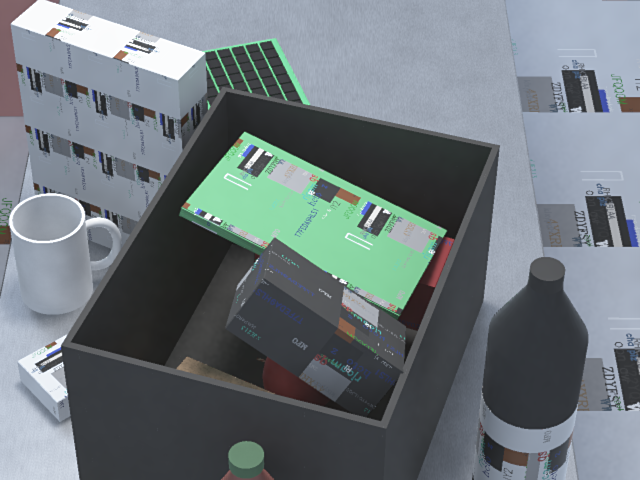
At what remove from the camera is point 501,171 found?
197.6cm

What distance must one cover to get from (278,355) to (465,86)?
766 millimetres

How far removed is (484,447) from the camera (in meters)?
1.521

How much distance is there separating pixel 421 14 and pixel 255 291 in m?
0.902

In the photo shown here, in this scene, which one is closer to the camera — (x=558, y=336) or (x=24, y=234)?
(x=558, y=336)

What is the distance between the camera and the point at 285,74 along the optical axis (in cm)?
208.7

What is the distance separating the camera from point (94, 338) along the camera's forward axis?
1.509m

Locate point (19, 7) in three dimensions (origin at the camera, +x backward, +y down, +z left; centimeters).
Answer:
(-308.9, -43.7, 56.5)

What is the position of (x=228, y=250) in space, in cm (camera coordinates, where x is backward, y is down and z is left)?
(-186.3, 1.2, 10.4)

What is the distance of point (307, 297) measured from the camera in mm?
1428

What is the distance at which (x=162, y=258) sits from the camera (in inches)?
64.79

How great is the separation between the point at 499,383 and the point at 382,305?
0.148m

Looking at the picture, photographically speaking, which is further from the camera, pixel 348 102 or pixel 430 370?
pixel 348 102

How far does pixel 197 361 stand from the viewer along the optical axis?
1668 millimetres

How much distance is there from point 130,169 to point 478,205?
1.290 feet

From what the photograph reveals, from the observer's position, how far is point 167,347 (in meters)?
1.726

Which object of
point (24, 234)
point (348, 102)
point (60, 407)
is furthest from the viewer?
point (348, 102)
